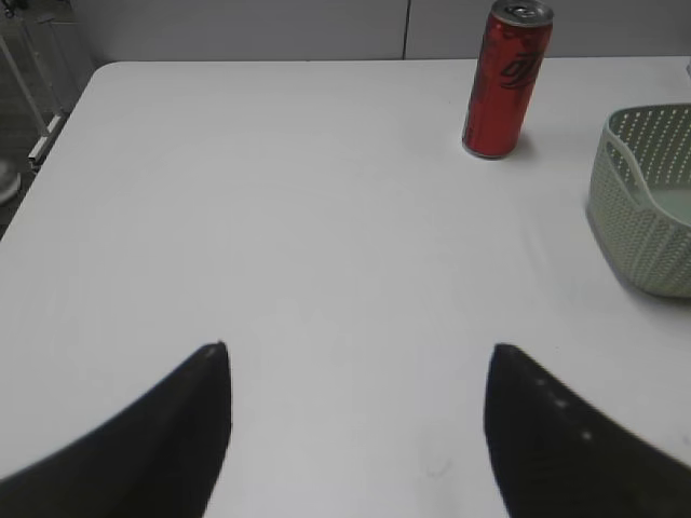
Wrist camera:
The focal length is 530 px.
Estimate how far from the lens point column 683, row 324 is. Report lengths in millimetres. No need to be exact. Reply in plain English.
Along the camera's viewing axis, point column 683, row 324 is 411 millimetres out.
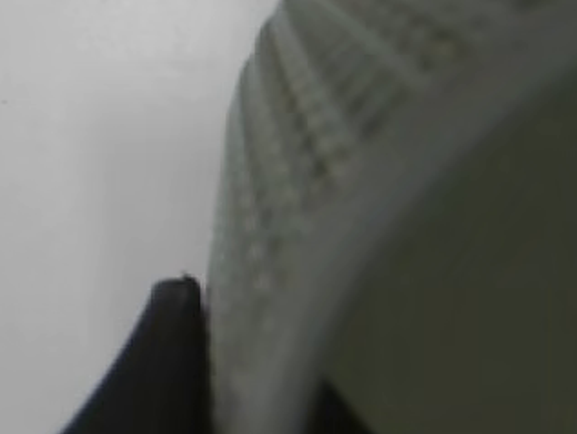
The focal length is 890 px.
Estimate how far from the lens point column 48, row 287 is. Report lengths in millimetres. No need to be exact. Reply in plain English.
Along the camera's viewing axis, point column 48, row 287 is 249 millimetres out.
